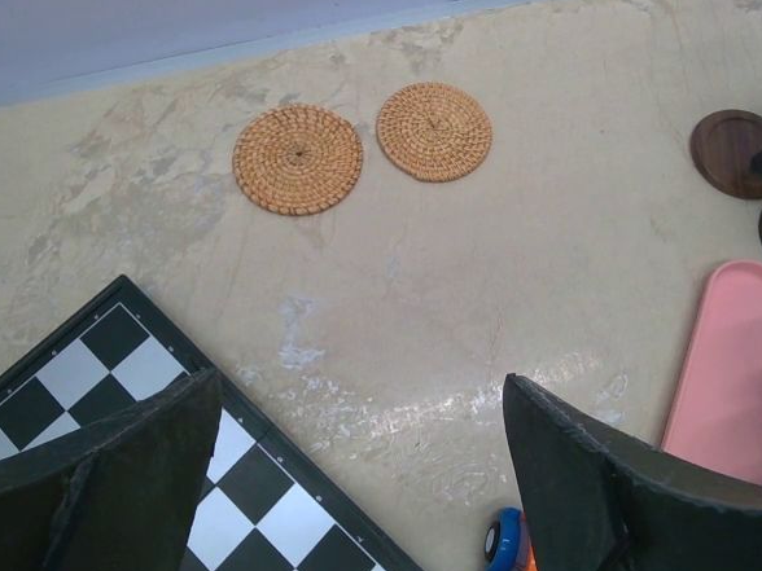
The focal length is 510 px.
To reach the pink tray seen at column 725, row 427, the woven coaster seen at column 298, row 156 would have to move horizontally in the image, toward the right.
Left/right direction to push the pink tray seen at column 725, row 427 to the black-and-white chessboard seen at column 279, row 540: left.
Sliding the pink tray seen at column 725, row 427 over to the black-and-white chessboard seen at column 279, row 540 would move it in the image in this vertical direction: down.
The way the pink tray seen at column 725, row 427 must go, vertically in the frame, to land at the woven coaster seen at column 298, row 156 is up.
